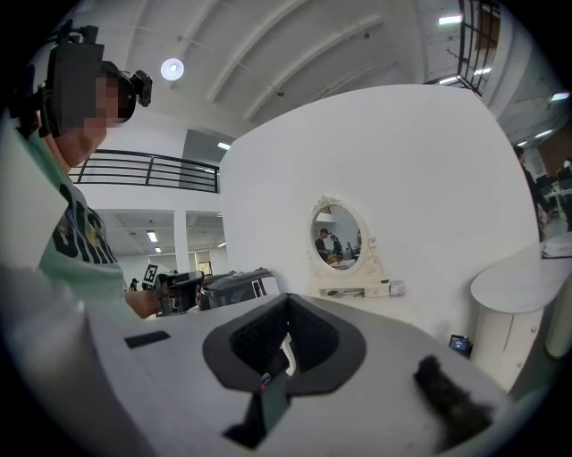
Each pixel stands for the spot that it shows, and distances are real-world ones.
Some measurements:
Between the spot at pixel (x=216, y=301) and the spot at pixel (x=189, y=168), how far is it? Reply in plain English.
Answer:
317 cm
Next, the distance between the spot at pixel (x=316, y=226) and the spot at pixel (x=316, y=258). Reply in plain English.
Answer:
I get 30 cm.
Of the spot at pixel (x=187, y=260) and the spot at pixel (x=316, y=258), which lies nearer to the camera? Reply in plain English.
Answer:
Closer: the spot at pixel (x=316, y=258)
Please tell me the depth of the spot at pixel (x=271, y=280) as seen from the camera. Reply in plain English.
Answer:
That's 136 cm.
